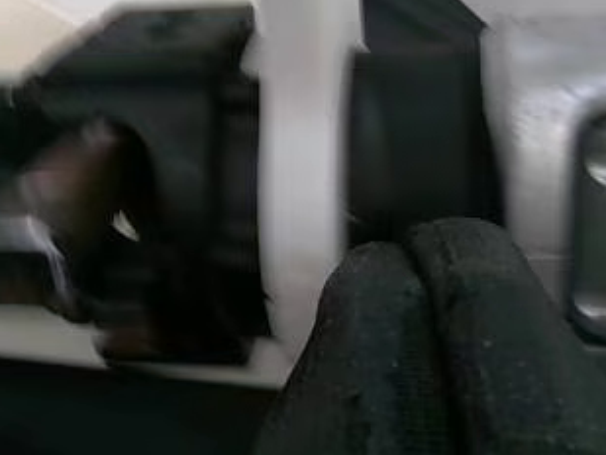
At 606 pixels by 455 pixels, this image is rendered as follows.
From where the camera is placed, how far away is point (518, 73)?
12.4 cm

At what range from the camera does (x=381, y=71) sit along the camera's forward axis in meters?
0.128

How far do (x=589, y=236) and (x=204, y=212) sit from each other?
2.43 inches

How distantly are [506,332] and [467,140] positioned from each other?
0.065 metres

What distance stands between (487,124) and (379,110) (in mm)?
18

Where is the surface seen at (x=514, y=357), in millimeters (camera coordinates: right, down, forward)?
(17, 11, 66)

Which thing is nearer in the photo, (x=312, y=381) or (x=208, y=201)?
(x=312, y=381)

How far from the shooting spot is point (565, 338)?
0.070 meters

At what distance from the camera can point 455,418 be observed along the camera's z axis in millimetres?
64

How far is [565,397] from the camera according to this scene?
6.3 cm

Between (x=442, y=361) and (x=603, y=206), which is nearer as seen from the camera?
(x=442, y=361)

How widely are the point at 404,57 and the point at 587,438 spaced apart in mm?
84

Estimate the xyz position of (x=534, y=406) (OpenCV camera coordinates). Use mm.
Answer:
(18, 14, 62)

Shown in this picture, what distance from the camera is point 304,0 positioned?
0.380 ft

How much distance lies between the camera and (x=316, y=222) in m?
0.125

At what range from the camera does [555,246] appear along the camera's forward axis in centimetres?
12.8

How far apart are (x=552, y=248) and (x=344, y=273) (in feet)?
0.185

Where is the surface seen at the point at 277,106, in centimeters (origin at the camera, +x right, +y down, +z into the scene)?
(-0.4, -1.9, 12.3)

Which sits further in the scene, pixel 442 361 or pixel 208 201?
pixel 208 201

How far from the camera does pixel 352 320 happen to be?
7.3 cm
